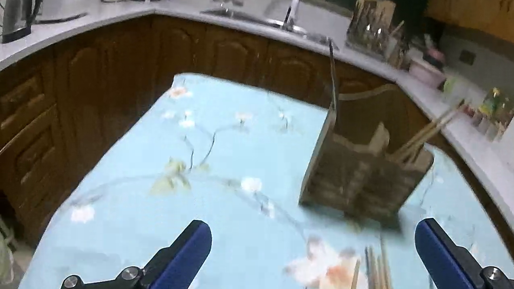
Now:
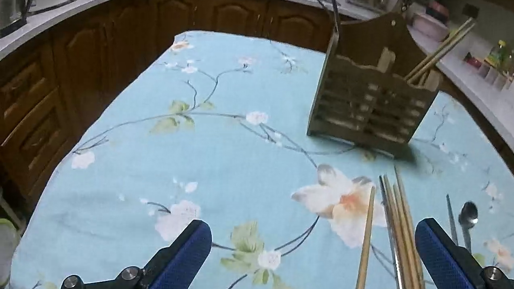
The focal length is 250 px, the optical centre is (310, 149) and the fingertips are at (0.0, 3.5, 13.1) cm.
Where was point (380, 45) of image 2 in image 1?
[375, 121]
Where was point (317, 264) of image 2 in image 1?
out of view
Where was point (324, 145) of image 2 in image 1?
[315, 216]
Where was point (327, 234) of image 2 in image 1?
out of view
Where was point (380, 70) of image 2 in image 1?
[373, 151]
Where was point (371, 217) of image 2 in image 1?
[354, 288]
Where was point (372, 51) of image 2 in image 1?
[367, 127]
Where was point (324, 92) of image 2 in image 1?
[318, 169]
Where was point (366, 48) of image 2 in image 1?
[361, 124]
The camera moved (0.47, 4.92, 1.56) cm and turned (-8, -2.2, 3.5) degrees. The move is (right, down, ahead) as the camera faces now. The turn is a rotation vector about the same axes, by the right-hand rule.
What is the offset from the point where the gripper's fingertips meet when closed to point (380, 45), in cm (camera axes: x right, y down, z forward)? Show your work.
Match in image 1: (375, 121)
Lens distortion: too large to triangulate
Depth ≈ 30.9 cm
Right of the camera ≈ 9.4 cm
Down from the camera ≈ -14.2 cm
Offset = (right, down, depth) − fingertips = (9.4, -14.2, 30.9) − (0.0, 3.5, 13.1) = (9.4, -17.7, 17.8) cm
Between the fingers? no
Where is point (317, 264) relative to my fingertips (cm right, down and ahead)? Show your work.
Match in image 1: out of view, so can't triangulate
Depth ≈ 20.1 cm
Right of the camera ≈ 0.6 cm
Down from the camera ≈ 10.0 cm
Offset = (right, down, depth) − fingertips = (0.6, 10.0, 20.1) − (0.0, 3.5, 13.1) = (0.6, 6.5, 7.0) cm
Between the fingers? no
